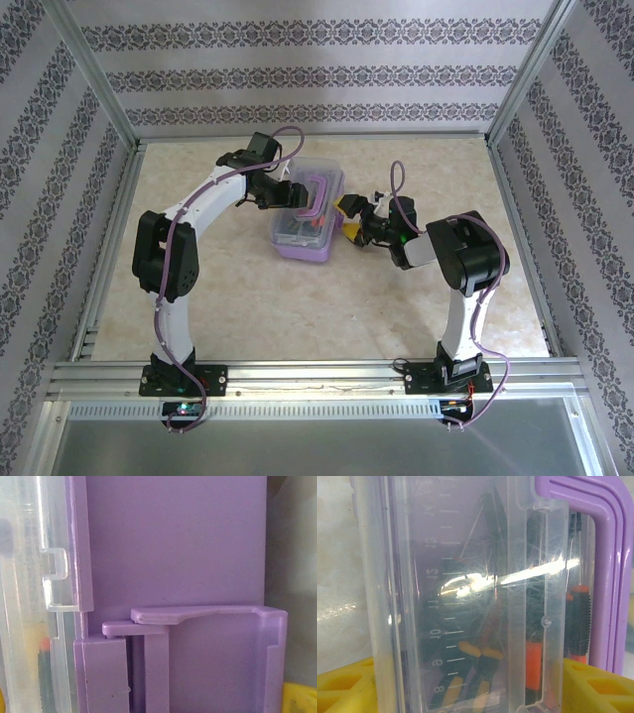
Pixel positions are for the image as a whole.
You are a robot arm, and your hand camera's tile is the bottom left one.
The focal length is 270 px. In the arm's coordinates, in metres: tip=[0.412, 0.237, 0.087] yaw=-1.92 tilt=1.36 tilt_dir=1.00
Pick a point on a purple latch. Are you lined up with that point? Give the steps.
Purple latch: pixel (204, 676)
Where the gripper would land if lowered straight down: (137, 697)
Offset right in the picture ≈ 0.007 m
Offset up in the picture ≈ 0.009 m
Picture right, in the arm's axes = (cos(yaw), sin(yaw)) = (cos(-1.92), sin(-1.92)) = (-0.342, -0.940)
Picture up, in the arm's axes = (-sin(yaw), cos(yaw)) = (0.940, -0.342)
Move = offset right * picture right + offset up * picture up = 0.007 * (-0.342, -0.940) + 0.009 * (0.940, -0.342) = (0.006, -0.010) m
Goal = tip + move = (0.412, 0.237) + (0.006, -0.010) = (0.418, 0.227) m
Distance to move = sqrt(0.006^2 + (-0.010)^2) = 0.012 m
Lined up (within 0.02 m)? 0.012 < 0.02, so yes
